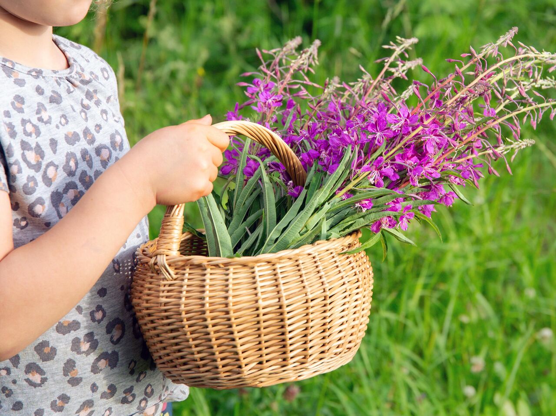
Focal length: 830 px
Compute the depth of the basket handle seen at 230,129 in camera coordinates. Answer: 80.0 centimeters
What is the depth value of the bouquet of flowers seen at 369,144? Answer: 85.5 centimeters
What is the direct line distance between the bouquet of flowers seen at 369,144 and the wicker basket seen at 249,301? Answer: 21.8 centimeters
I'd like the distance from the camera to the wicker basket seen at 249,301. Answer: 75.1 centimeters
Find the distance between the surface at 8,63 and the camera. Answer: 77.0 centimeters
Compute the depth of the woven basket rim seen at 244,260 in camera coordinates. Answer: 75.3 centimeters
